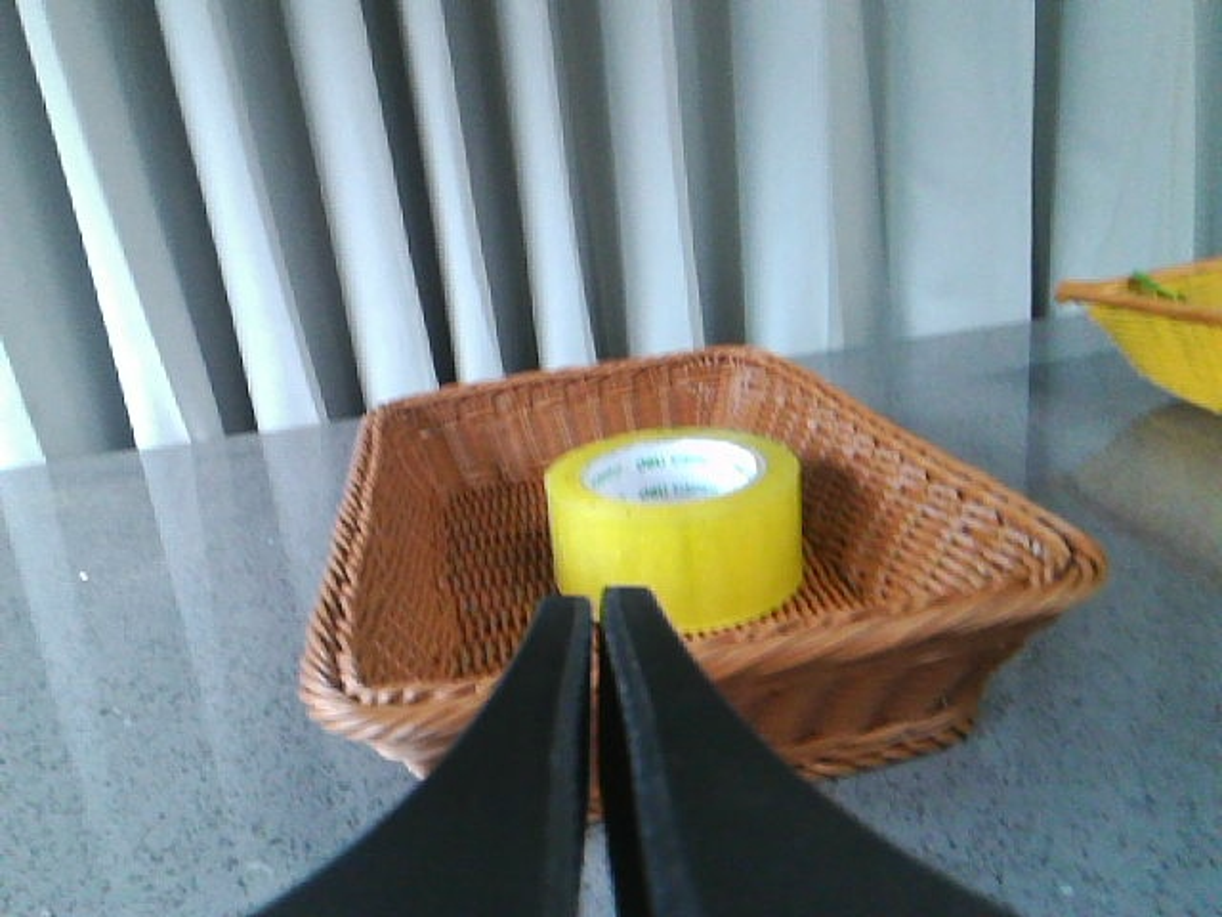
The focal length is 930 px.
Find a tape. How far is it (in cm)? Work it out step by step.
Location: (684, 511)
Opposite edges: (551, 535), (801, 524)
Size in the image = √((801 - 551)² + (535 - 524)²) = 250 px
True size ≈ 10.4 cm
Distance from the camera = focal length · true size / size in the image = 930 · 10.4 / 250 = 38.7 cm
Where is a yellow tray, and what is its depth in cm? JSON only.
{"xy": [1169, 339], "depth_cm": 55.0}
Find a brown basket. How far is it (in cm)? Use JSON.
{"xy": [936, 568], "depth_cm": 34.8}
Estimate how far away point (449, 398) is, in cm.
54.8
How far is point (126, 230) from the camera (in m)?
0.693
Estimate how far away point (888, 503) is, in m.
0.390
